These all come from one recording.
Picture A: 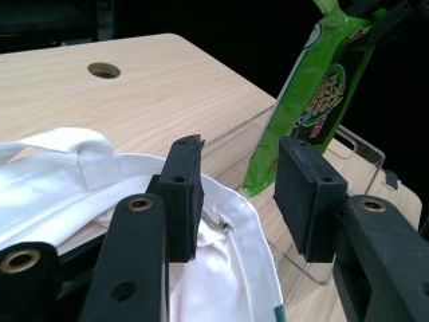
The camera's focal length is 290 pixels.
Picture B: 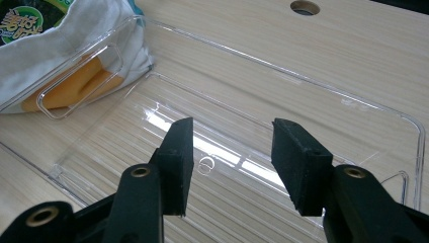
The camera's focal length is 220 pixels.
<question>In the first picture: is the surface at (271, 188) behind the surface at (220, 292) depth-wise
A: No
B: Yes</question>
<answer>B</answer>
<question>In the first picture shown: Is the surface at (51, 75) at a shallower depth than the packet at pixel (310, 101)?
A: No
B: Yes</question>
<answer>A</answer>
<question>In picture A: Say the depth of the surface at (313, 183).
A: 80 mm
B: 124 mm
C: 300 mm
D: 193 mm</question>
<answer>A</answer>
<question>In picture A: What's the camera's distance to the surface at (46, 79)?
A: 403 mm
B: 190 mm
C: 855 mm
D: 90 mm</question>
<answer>A</answer>
